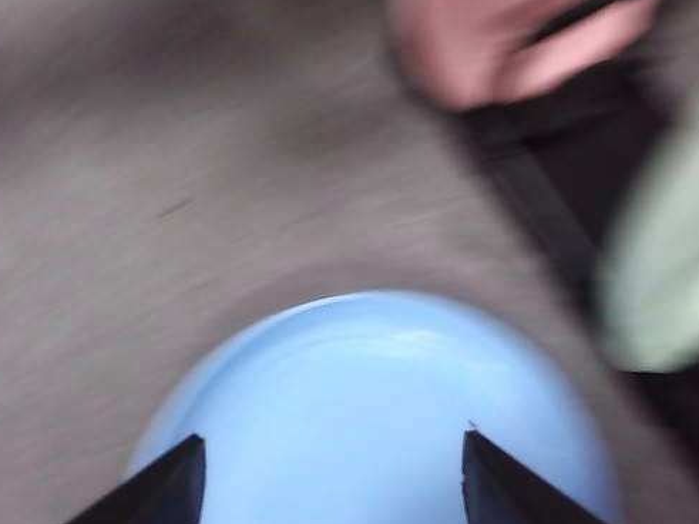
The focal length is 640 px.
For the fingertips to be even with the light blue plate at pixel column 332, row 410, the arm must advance 15 cm.
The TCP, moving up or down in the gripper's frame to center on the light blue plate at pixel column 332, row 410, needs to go 8 cm down.
